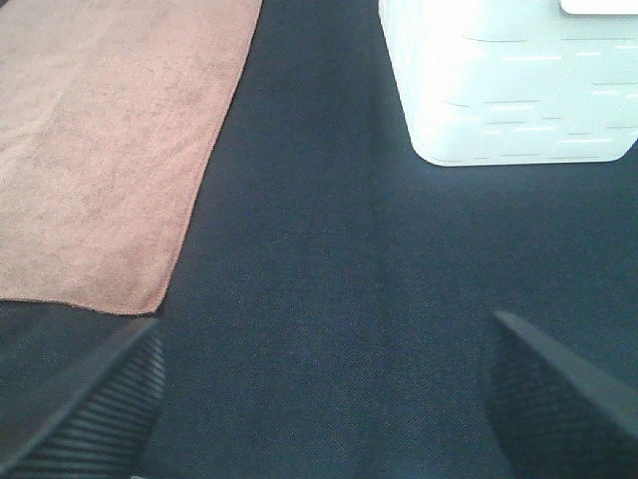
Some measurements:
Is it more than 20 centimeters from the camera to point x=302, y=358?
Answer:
Yep.
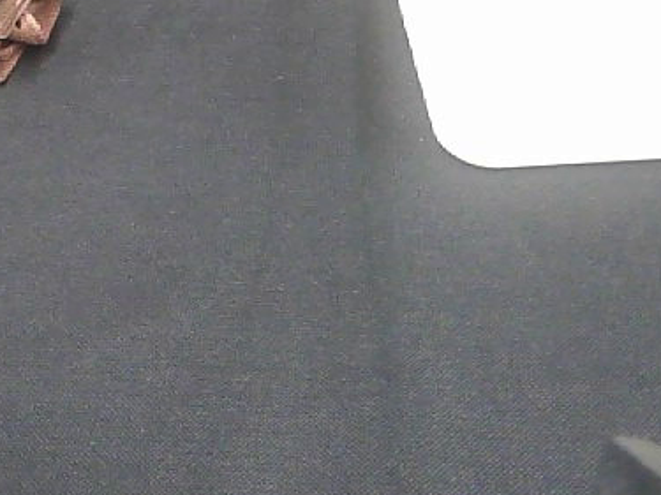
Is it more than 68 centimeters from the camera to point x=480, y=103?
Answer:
Nope.
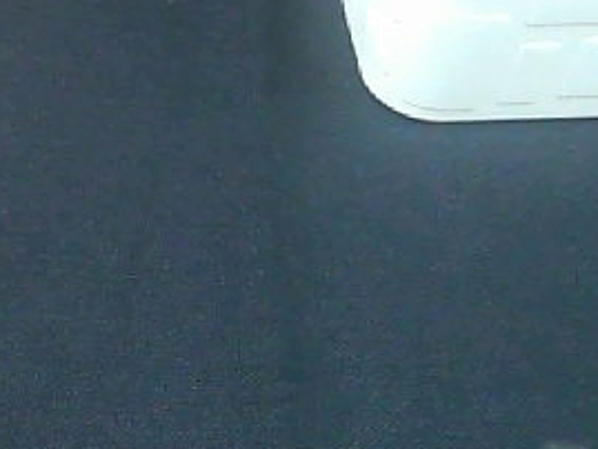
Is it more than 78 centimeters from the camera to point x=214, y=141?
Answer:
Nope.
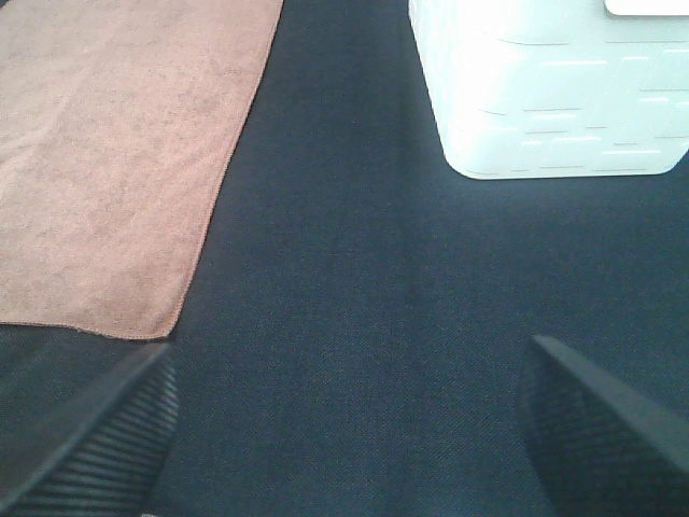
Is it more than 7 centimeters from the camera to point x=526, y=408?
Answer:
Yep.
